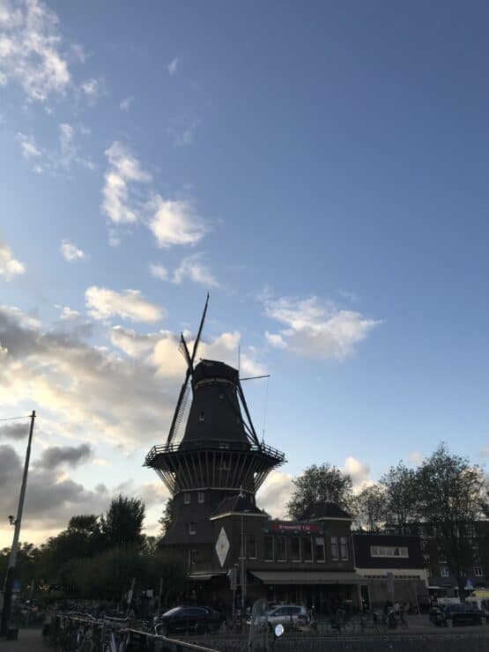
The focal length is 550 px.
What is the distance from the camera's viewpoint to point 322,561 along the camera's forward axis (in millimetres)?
52562

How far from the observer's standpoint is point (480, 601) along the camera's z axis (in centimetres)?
5906

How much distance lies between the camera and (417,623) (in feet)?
137

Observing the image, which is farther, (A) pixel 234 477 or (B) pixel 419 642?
(A) pixel 234 477

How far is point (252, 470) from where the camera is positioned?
6028 cm

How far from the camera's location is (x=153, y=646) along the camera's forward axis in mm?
10938

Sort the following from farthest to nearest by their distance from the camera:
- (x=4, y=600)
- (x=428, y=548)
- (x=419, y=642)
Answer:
1. (x=428, y=548)
2. (x=4, y=600)
3. (x=419, y=642)

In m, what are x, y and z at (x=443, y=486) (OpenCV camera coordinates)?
(23.50, 18.97, 64.62)

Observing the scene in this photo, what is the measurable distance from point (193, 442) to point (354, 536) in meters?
19.3

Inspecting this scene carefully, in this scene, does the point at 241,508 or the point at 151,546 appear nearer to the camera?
the point at 241,508

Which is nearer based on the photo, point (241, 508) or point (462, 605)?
point (462, 605)

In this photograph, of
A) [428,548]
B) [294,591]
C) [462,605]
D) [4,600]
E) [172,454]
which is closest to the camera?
[4,600]

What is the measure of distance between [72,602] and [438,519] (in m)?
41.5

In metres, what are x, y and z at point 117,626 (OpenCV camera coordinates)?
(-3.52, 8.33, 15.21)

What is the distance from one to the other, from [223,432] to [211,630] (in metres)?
29.7

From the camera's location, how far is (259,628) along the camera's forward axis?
930 centimetres

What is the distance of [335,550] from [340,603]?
4.77m

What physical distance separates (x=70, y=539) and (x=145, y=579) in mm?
39734

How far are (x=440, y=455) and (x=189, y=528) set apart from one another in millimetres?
31292

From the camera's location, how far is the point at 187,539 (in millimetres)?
55094

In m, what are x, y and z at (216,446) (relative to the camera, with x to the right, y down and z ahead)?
(-2.99, 12.75, 58.06)

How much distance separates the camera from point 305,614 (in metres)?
35.2

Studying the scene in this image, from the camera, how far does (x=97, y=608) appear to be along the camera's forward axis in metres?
38.1
